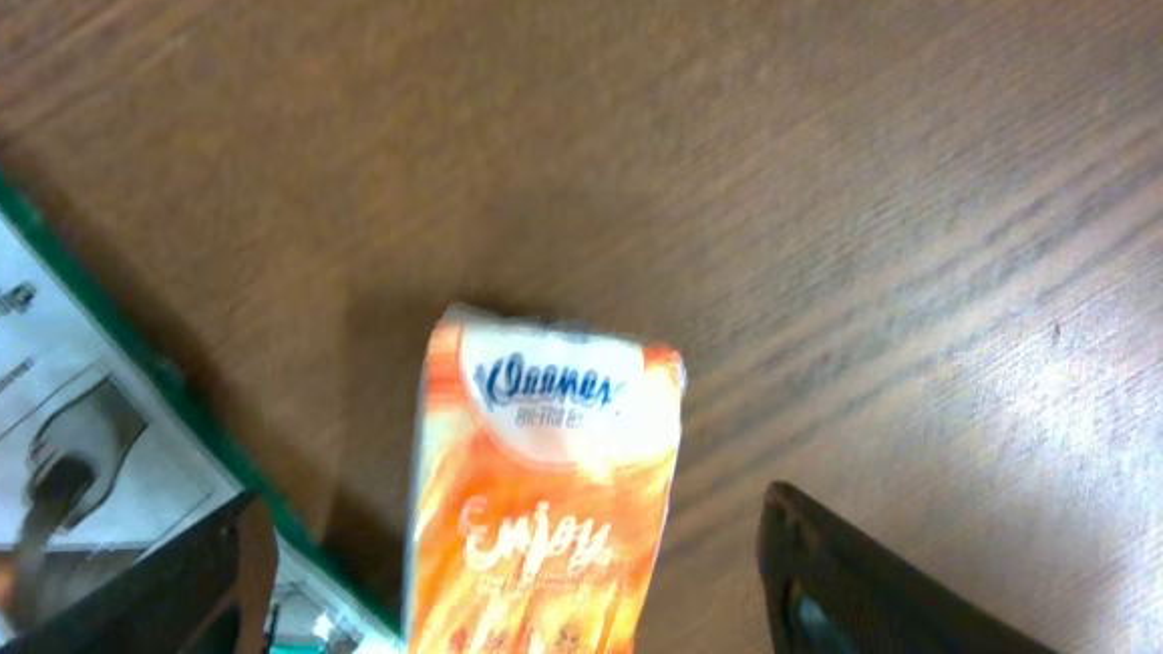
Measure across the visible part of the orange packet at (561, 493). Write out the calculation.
Actual size: about 5.1 cm
Edge pixels: (414, 478), (666, 505)
Size in pixels = sqrt((666 - 414)^2 + (505 - 478)^2) = 253 px
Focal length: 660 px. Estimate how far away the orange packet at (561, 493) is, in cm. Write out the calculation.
Depth = focal length * actual size / size in pixels = 660 * 5.1 / 253 = 13.3 cm
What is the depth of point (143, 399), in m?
0.142
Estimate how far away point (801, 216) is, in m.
0.157
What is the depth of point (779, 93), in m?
0.155
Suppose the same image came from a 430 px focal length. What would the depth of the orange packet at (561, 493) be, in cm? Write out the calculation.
Depth = focal length * actual size / size in pixels = 430 * 5.1 / 253 = 8.7 cm
